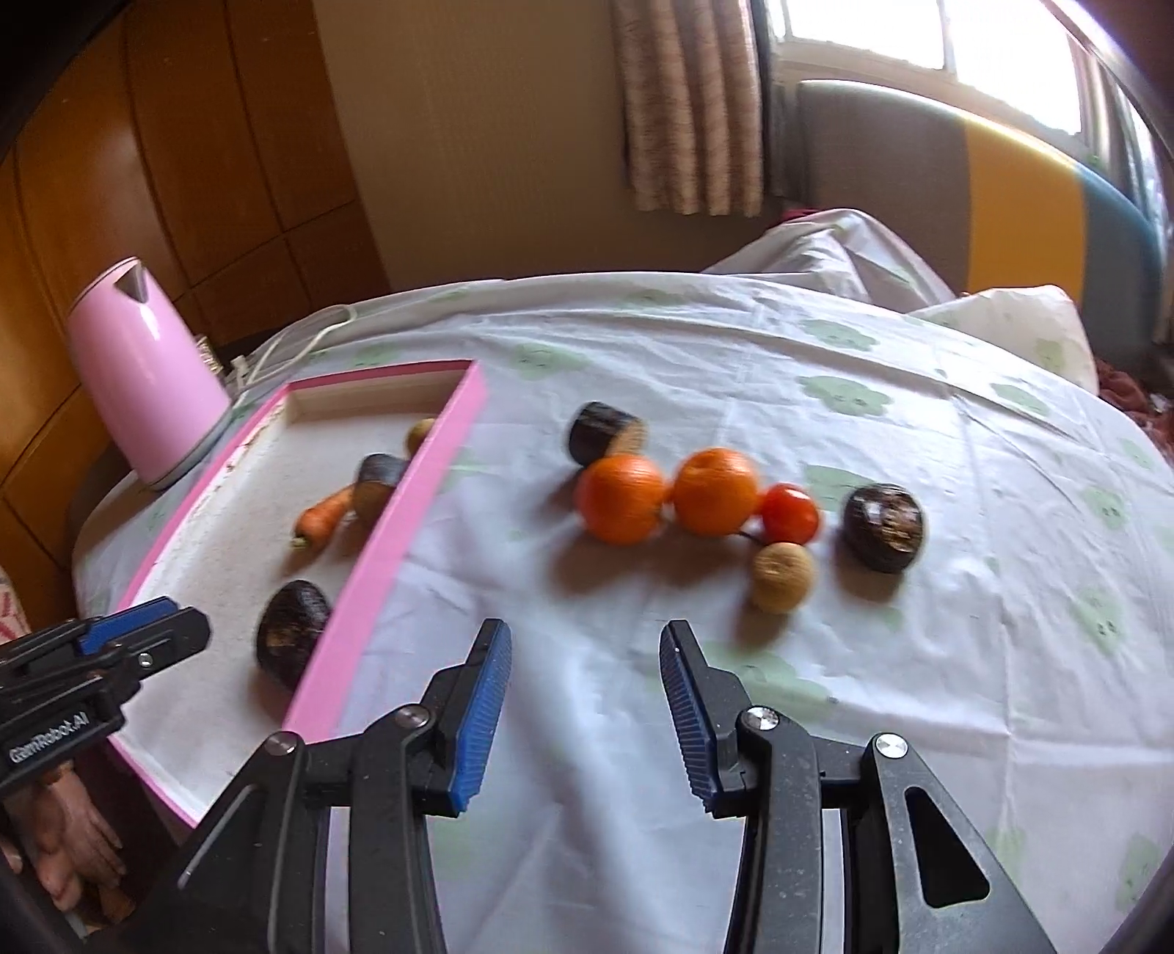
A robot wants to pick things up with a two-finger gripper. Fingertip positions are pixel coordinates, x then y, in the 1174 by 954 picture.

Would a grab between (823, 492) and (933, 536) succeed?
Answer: Yes

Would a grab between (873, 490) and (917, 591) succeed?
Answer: Yes

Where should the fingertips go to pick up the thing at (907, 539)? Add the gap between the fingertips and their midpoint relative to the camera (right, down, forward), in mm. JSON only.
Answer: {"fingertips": [[820, 500], [933, 572]], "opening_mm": 66, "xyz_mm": [134, 11, 174]}

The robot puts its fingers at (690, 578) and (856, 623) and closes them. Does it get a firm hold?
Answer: Yes

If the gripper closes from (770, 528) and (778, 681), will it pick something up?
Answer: No

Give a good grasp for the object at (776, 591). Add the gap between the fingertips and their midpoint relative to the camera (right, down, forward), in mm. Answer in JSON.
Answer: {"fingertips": [[725, 566], [830, 610]], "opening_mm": 47, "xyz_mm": [77, 30, 166]}

